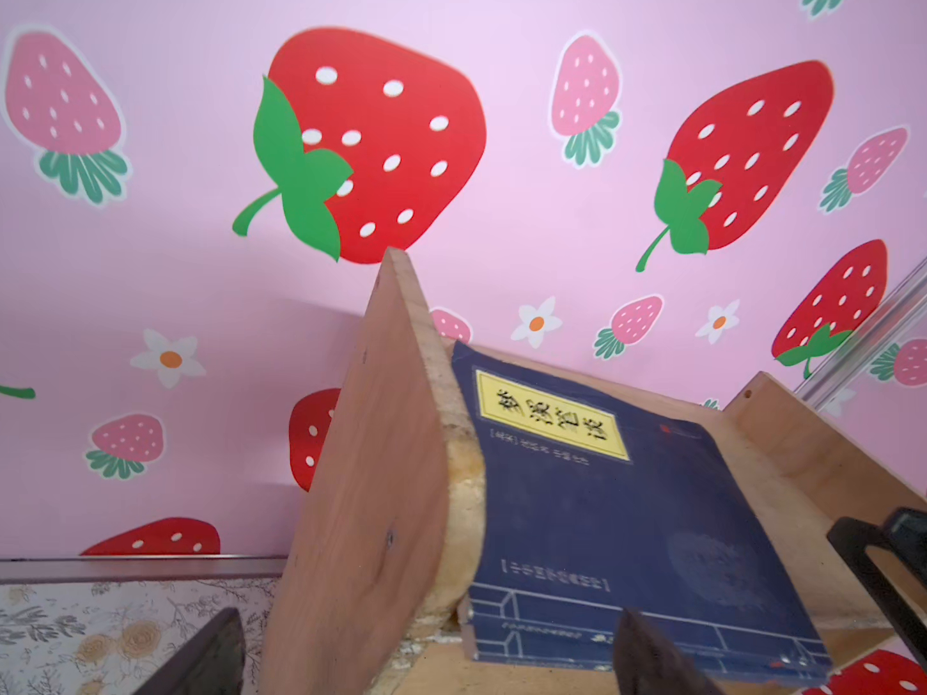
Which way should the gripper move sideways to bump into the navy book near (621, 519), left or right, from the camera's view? Right.
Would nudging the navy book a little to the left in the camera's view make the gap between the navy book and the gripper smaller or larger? Smaller.
